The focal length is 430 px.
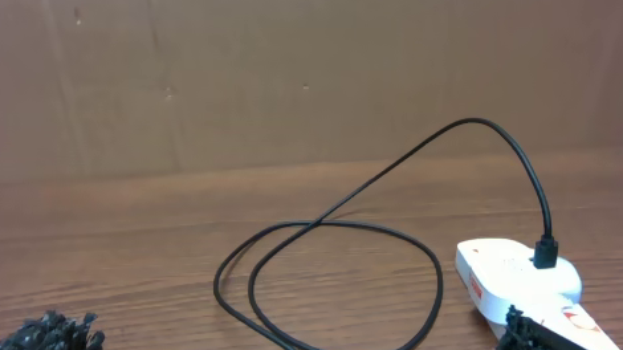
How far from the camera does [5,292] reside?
1.311 ft

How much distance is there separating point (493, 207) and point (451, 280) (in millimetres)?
146

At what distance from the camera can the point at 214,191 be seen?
56.9 cm

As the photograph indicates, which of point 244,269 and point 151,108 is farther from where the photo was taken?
point 151,108

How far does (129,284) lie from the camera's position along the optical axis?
1.317ft

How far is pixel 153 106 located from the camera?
0.597 metres

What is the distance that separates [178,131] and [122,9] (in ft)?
0.569

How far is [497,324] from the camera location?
30.5 cm

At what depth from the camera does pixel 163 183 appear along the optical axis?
0.599 m

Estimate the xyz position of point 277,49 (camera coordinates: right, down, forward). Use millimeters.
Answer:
(-45, -166, 570)

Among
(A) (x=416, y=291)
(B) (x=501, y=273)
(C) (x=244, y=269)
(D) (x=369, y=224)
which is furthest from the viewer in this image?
(D) (x=369, y=224)

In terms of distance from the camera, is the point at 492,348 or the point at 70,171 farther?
the point at 70,171

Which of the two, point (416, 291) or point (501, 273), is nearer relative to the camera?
point (501, 273)

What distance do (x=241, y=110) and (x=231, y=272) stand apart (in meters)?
0.266

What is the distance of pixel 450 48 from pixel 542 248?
350 millimetres

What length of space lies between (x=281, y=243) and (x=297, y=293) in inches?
3.16

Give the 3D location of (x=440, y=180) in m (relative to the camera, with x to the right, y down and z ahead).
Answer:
(0.166, 0.008, 0.561)

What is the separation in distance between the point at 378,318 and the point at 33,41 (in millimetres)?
558

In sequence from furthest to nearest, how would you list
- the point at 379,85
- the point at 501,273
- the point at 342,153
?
1. the point at 342,153
2. the point at 379,85
3. the point at 501,273

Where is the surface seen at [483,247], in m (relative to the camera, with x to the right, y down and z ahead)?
(0.151, 0.064, 0.384)

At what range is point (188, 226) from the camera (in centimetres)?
49.2

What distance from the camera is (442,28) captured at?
563mm

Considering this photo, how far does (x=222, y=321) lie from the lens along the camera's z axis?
0.353 m
